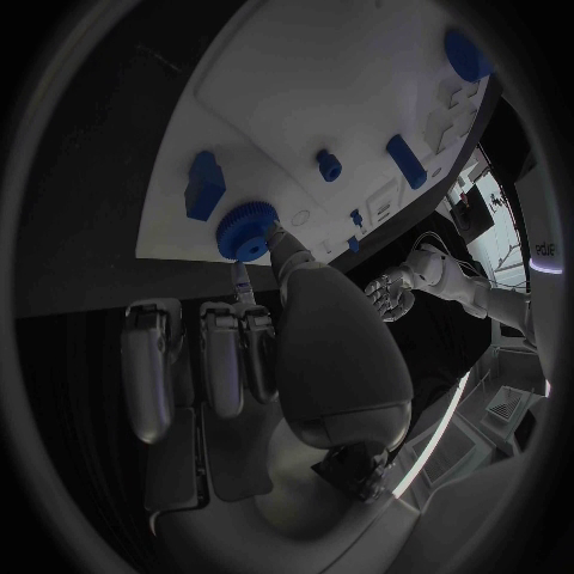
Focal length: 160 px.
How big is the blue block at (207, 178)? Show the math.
Real size ≈ 3.0 cm
Edge pixels: (199, 219), (212, 154)
Apparent size = √((212 − 199)² + (219 − 154)²) = 66 px
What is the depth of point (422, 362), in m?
0.770
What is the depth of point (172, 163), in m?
0.066
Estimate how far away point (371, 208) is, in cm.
21.2
